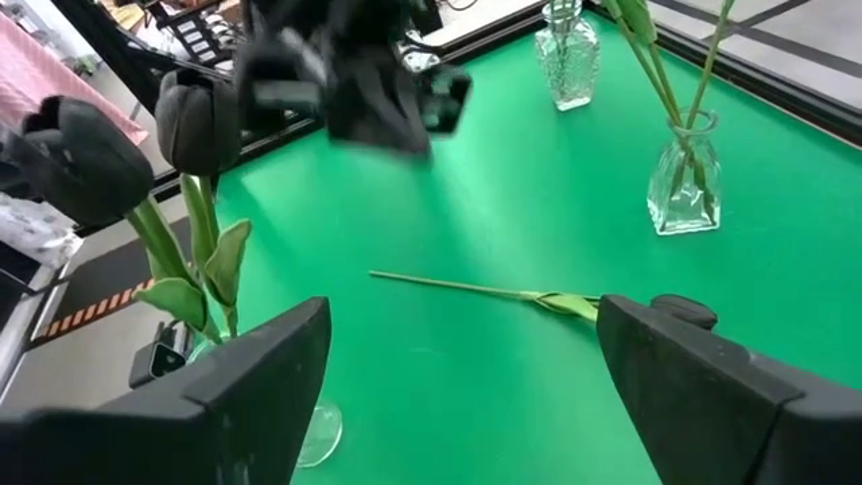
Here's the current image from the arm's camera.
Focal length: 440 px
**If you're looking at the slim vase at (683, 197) in the image and want to look at the leaf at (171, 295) next, which way do you shift your gaze, right or left?
A. right
B. left**
B

**In a Cartesian frame with y pointing up over the image, would subtracting the y of the slim vase from the y of the dark bud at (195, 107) give a negative or positive number?
A. negative
B. positive**
B

**Which side should I shove the slim vase from, right or left, so it slides out of the frame across the more distant side edge?
A. right
B. left**
A

**With pixel rows counted downward from the top edge, which has the larger row number, the leaf or the dark bud?
A. the leaf
B. the dark bud**
A

**Cropping away the half of the image with the leaf, which half would be kept, left or right?
A. left
B. right**
B

**Which way, left or right, is the correct direction to pan the camera to centre the dark bud?
A. right
B. left**
B

